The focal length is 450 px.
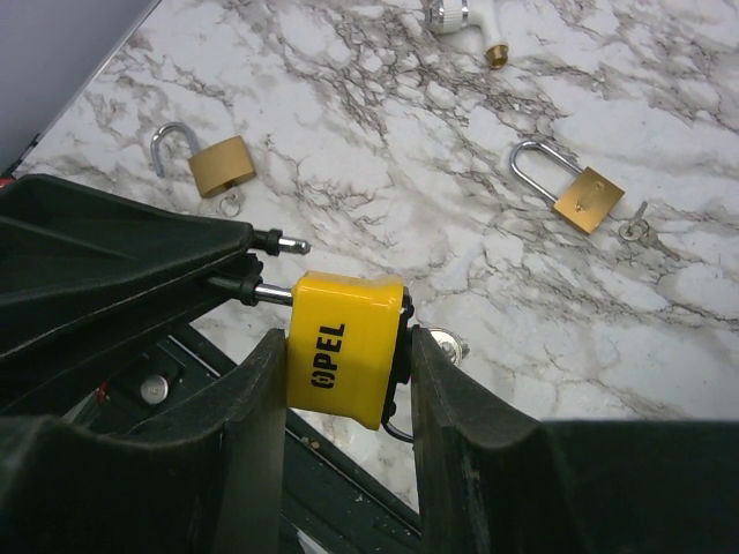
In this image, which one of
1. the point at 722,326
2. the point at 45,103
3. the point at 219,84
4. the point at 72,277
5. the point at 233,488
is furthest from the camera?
the point at 45,103

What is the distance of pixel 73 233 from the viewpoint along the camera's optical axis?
0.491ft

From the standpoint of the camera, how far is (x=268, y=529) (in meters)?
0.095

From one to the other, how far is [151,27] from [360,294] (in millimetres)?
615

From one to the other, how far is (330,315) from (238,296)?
0.117 ft

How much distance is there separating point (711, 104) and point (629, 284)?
0.213 metres

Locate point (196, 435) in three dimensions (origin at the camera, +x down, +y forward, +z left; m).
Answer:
(0.023, 0.066, 0.026)

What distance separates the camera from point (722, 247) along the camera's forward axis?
1.419 ft

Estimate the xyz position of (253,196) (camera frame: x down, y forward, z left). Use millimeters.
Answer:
(-92, 506, 133)

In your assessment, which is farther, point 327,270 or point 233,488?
point 327,270

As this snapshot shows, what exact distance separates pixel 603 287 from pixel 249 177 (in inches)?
15.26

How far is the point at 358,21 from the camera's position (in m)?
0.537

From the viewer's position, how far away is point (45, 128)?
23.25 inches

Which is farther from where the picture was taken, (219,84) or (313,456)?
(219,84)

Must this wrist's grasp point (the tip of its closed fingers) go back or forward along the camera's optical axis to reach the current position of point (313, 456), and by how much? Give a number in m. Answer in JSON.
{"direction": "forward", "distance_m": 0.293}

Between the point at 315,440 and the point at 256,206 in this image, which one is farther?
the point at 256,206

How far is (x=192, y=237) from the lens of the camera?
0.495 ft

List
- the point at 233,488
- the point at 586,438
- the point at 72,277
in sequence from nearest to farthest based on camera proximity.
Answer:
the point at 586,438, the point at 233,488, the point at 72,277

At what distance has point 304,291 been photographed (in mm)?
137

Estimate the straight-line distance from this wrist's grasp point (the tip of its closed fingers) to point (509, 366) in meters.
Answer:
0.324

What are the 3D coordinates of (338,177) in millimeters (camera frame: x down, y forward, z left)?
(-112, 498, 37)

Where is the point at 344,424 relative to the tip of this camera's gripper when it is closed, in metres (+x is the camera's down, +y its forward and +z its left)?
(0.122, 0.294, 0.021)

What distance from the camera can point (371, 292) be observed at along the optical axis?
0.137 m

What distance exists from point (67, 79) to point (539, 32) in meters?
0.594

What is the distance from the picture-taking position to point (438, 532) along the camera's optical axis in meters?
0.077

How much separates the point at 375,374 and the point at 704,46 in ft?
1.838

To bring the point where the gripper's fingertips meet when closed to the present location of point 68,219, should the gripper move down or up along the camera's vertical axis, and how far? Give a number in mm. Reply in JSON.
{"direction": "up", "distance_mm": 40}
